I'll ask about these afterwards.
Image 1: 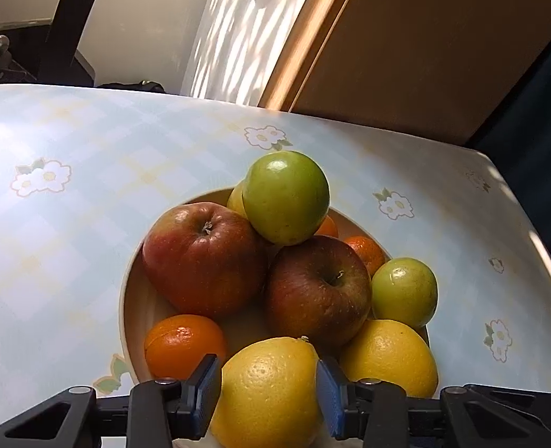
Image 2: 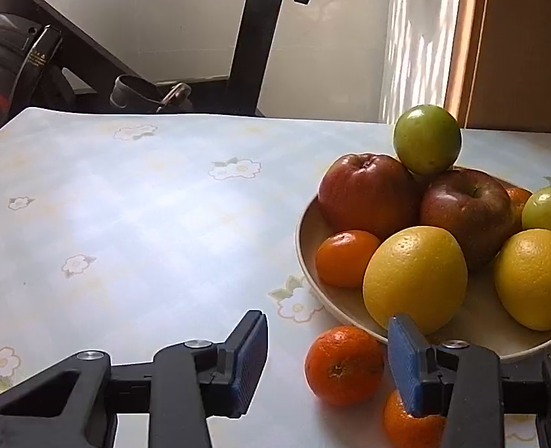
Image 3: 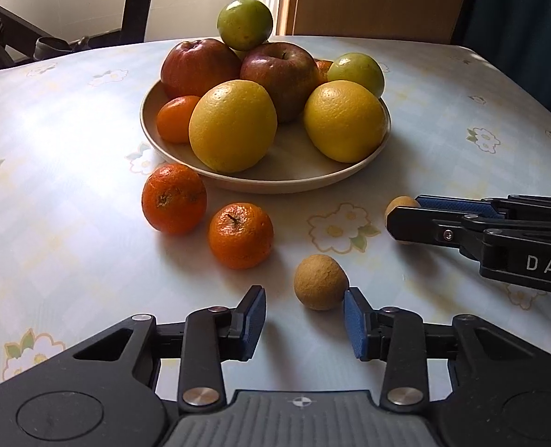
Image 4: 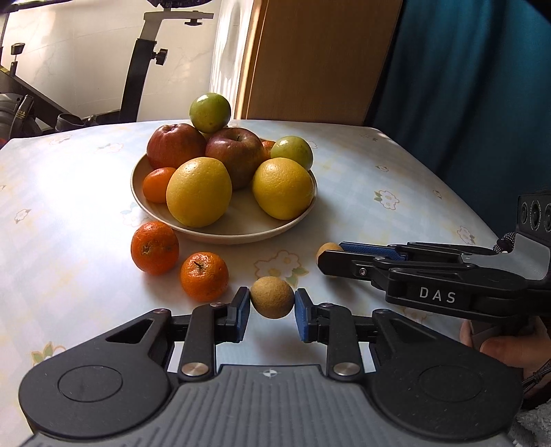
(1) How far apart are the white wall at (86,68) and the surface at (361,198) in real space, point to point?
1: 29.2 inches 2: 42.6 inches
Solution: 2
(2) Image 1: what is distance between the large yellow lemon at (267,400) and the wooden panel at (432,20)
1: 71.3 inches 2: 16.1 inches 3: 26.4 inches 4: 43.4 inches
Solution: 2
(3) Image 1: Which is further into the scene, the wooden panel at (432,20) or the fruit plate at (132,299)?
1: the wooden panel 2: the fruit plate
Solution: 1
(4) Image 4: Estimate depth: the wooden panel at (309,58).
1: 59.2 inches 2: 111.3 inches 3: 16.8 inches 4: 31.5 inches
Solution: 3
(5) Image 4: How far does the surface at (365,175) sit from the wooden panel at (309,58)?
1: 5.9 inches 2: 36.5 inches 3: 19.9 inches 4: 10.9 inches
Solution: 4
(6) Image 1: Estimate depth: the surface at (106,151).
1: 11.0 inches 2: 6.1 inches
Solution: 1
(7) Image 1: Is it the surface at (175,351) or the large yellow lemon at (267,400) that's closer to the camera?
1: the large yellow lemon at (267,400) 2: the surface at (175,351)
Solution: 1
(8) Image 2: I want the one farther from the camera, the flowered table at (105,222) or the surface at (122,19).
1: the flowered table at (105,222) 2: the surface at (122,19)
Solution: 2
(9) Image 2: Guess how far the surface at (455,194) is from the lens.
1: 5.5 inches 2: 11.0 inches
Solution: 2
